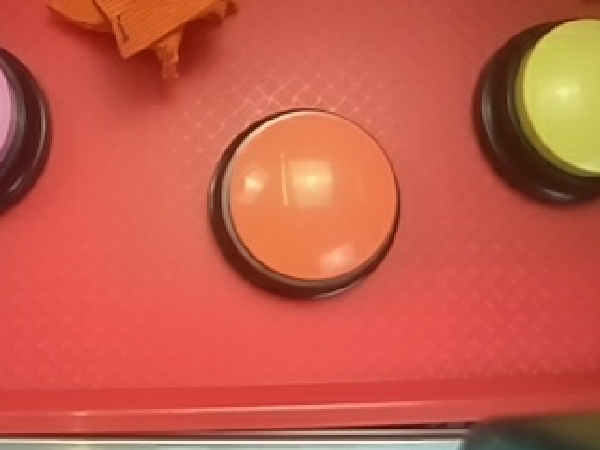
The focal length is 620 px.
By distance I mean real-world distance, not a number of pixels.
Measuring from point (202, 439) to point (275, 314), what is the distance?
0.219 feet

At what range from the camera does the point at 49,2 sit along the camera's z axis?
28.7 centimetres

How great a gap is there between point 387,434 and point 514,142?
0.483 feet

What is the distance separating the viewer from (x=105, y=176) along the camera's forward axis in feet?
0.945

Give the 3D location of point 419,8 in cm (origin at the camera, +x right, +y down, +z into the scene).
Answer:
(5.9, -10.7, 32.1)

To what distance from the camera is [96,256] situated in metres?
0.281

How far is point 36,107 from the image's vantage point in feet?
0.910

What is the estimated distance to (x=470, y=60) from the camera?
0.320 m

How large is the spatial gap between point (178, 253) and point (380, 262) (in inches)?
3.77

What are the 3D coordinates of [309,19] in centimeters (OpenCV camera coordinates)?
(0.5, -10.0, 31.2)

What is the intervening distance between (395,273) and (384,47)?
4.35 inches

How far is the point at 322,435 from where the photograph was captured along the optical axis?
0.278 metres

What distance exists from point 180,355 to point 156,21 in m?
0.145

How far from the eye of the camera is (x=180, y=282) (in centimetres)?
28.5

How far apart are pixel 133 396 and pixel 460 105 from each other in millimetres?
210

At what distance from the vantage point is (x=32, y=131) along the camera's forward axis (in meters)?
0.274

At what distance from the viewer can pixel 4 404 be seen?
25.9 cm

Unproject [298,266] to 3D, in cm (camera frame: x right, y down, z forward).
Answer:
(0.0, 1.8, 27.1)
